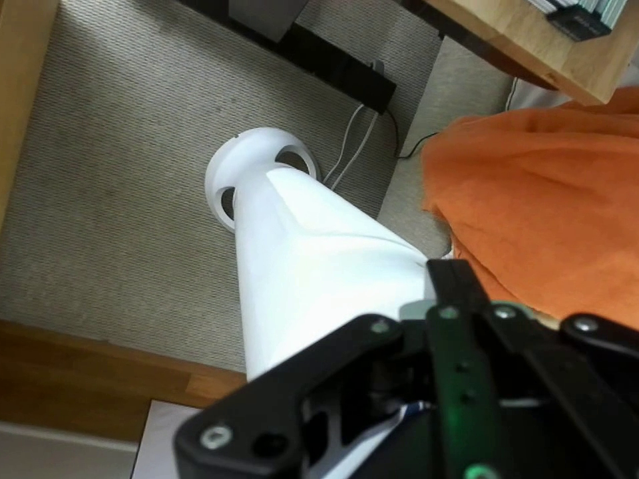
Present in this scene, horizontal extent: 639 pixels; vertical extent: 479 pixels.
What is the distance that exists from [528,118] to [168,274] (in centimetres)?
83.8

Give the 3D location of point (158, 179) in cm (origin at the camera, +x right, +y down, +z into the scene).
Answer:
(-34.6, -12.8, 108.2)

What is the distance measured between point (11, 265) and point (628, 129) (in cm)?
112.7

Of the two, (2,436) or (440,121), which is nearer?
(440,121)

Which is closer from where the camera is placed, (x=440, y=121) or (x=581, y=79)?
(x=581, y=79)

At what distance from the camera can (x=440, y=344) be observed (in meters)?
0.11

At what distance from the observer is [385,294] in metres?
0.22

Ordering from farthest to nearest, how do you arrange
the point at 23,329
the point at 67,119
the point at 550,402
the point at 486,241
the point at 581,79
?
the point at 23,329, the point at 67,119, the point at 486,241, the point at 581,79, the point at 550,402

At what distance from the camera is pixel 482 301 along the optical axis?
13.4 centimetres

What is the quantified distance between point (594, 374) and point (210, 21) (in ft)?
3.59

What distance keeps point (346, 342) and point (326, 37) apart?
103.3cm

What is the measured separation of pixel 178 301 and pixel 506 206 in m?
0.82

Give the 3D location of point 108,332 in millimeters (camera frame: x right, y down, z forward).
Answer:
(-472, 210, 1134)

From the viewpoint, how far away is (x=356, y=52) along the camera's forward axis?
3.464 ft

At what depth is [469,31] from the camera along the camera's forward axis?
420 millimetres

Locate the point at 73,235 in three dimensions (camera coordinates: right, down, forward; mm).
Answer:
(-516, -9, 1071)

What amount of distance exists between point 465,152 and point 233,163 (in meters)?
0.53

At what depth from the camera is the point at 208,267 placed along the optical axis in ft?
3.74

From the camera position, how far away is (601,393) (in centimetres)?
8.6

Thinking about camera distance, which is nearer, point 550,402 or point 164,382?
point 550,402

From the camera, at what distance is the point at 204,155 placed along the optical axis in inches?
42.85

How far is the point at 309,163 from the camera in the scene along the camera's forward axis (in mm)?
1079

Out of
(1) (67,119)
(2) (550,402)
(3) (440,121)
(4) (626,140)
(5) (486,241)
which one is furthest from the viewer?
(1) (67,119)
